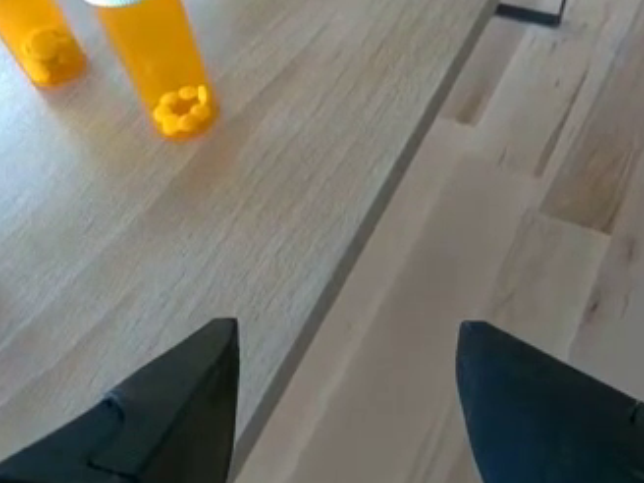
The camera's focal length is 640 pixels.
(1) Using depth, how far is the spot at (110,53) from the spot at (615,393)?
(a) 5.9 inches
(b) 8.5 inches
Solution: (b) 8.5 inches
(2) How far does the spot at (36,20) lie from the point of view of this shot?
(a) 8.3 inches
(b) 2.3 inches
(c) 1.2 inches
(d) 4.4 inches
Solution: (a) 8.3 inches
(3) checking depth order, the spot at (110,53) or the spot at (283,240) nearer the camera?
(a) the spot at (110,53)
(b) the spot at (283,240)
Solution: (b) the spot at (283,240)
(4) In this picture, how far from the camera is the spot at (362,71)?
(a) 8.4 inches
(b) 6.0 inches
Solution: (a) 8.4 inches
